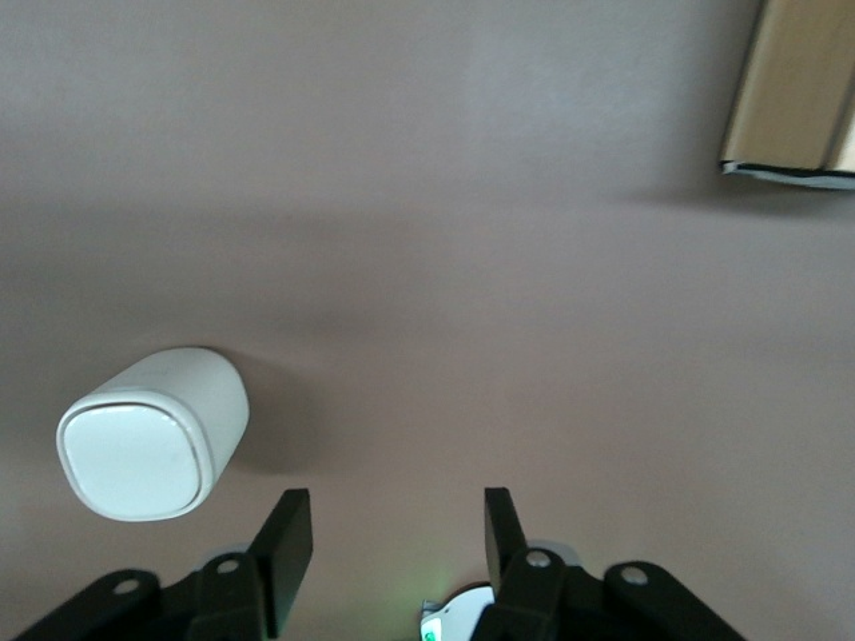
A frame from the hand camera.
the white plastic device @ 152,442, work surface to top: 5 inches
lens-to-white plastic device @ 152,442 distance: 18 inches
